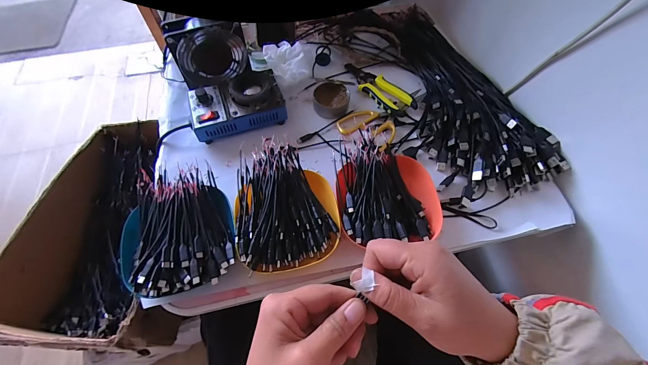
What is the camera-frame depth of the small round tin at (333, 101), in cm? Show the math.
Opposite edges: (313, 100), (350, 100)
True span across the view: about 6.6 cm
Apparent span = 350 - 313 = 37 px
Focal length: about 300 px
Distance from the camera = focal length * true span / apparent span = 300 * 6.6 / 37 = 53.5 cm
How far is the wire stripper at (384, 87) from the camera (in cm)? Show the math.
Opposite edges: (345, 64), (416, 109)
True span across the view: about 15.5 cm
Apparent span = sqrt((416 - 345)^2 + (109 - 64)^2) = 84 px
Distance from the camera = focal length * true span / apparent span = 300 * 15.5 / 84 = 55.4 cm
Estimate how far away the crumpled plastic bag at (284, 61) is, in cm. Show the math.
Opposite edges: (263, 57), (312, 57)
True span across the view: about 9.2 cm
Apparent span = 312 - 263 = 49 px
Distance from the camera = focal length * true span / apparent span = 300 * 9.2 / 49 = 56.3 cm
